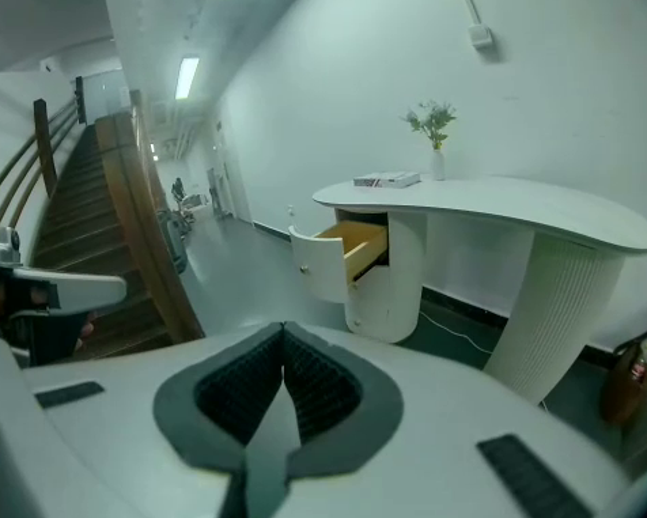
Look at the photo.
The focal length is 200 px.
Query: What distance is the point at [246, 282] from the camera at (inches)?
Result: approx. 67.8 inches
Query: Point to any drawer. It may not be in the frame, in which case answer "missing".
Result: [343, 252]
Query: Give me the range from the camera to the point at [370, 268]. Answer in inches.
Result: approx. 28.8 inches
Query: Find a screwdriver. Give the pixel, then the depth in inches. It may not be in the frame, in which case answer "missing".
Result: missing
